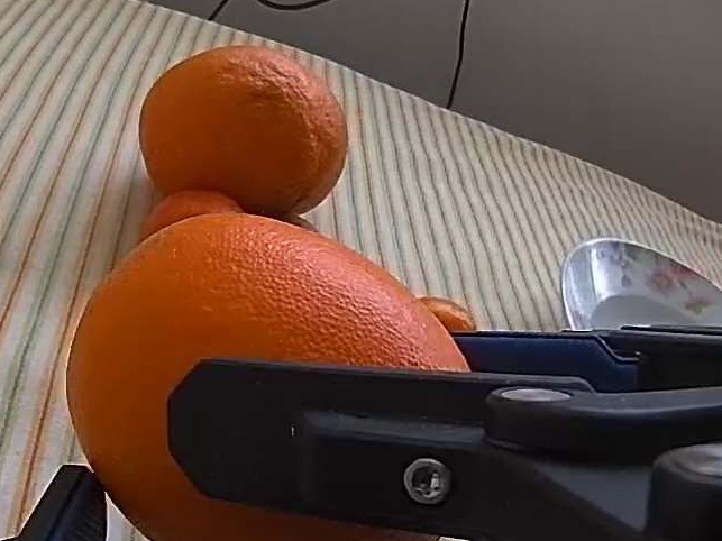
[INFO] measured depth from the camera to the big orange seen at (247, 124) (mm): 210
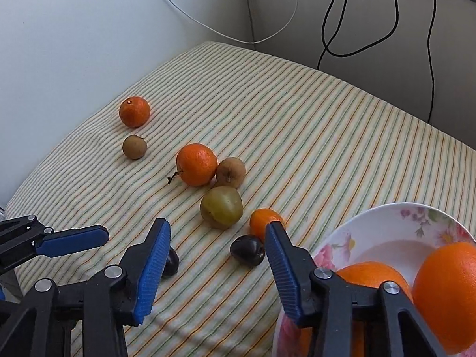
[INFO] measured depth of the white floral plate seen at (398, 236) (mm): 131
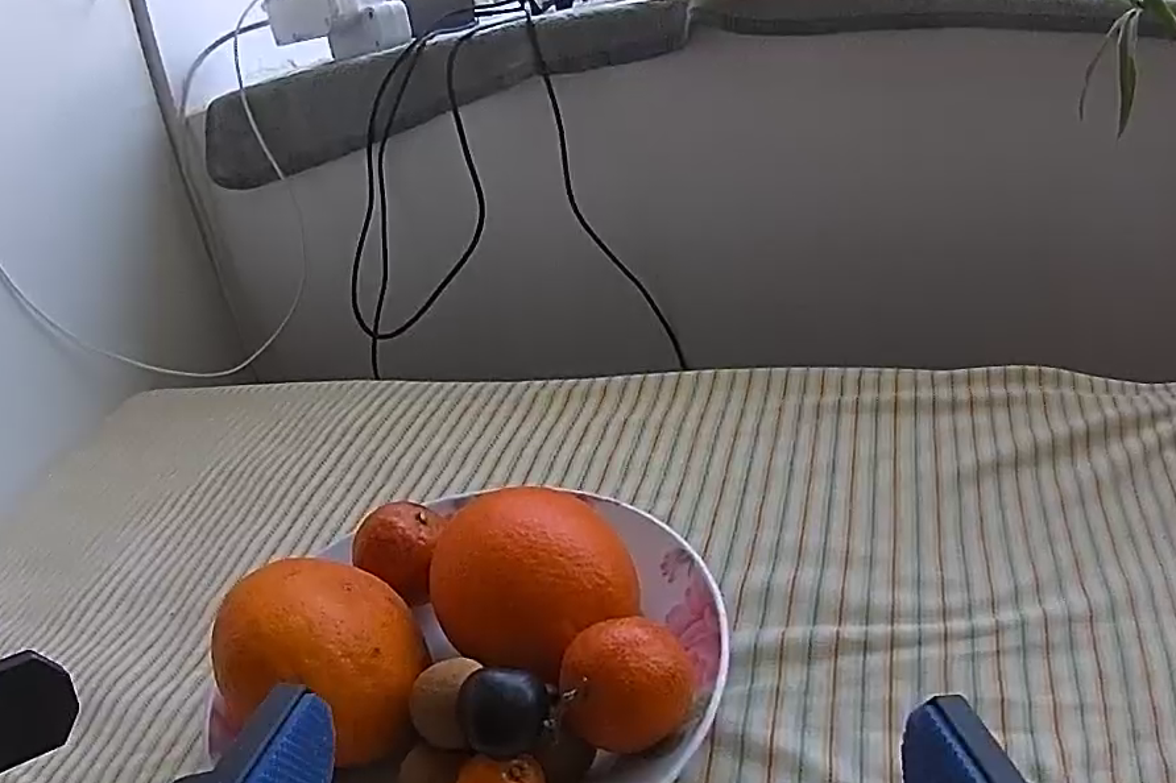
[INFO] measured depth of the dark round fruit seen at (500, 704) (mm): 200
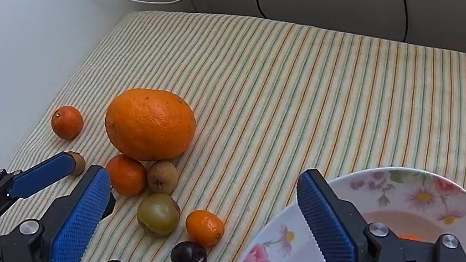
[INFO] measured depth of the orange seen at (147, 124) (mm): 198
